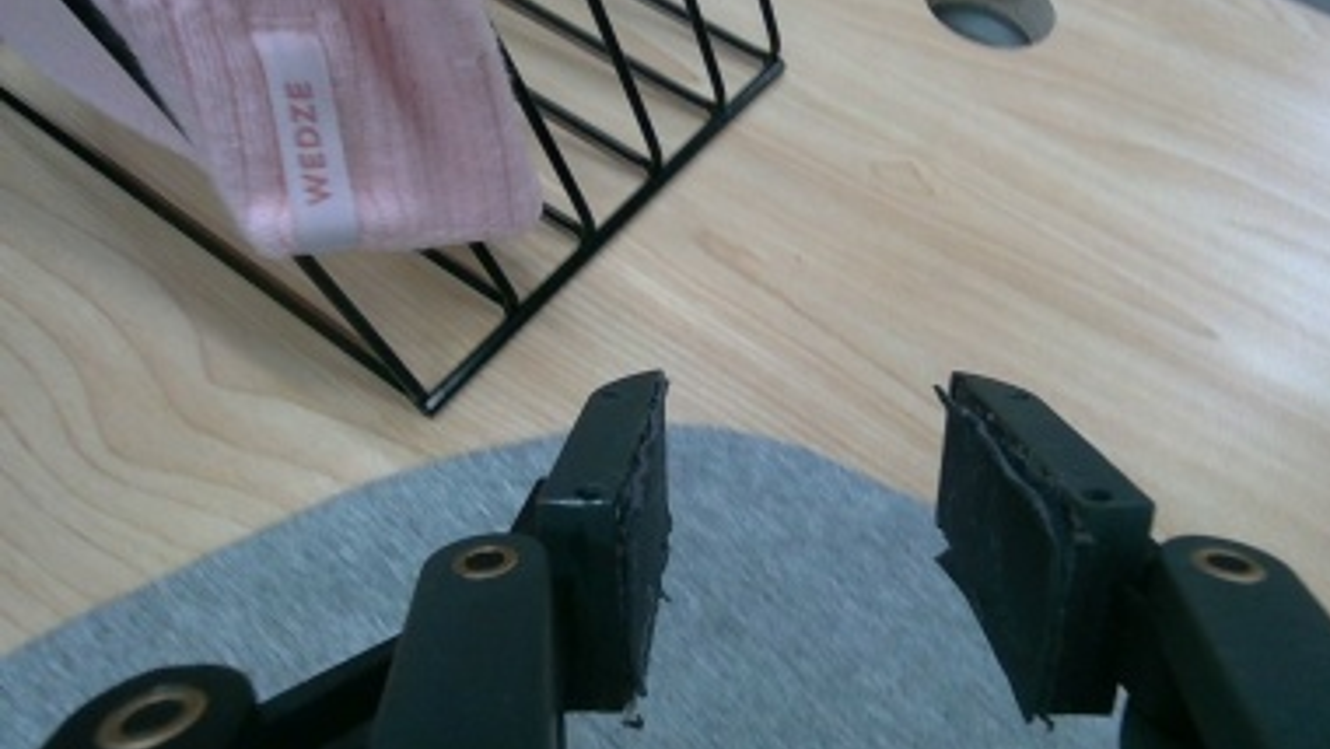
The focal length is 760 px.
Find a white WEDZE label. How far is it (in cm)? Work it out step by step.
Pixel: (306, 120)
Opposite edges: (286, 34), (332, 249)
Apparent size = √((332 - 286)² + (249 - 34)²) = 220 px
Actual size ≈ 3.9 cm
Depth = focal length · actual size / apparent size = 760 · 3.9 / 220 = 13.5 cm
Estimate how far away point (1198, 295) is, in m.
0.226
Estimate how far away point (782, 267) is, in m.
0.215
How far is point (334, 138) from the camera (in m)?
0.142
